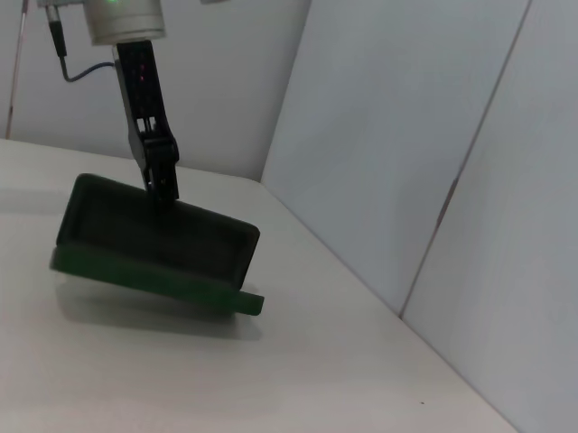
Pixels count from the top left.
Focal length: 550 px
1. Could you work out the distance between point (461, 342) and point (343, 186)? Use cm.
26.1 cm
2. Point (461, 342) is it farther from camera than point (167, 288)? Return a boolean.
True
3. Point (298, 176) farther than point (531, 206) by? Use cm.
32.9 cm
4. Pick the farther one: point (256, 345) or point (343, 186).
Point (343, 186)
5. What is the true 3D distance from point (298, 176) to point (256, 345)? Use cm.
37.5 cm
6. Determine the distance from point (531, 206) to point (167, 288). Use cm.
30.6 cm
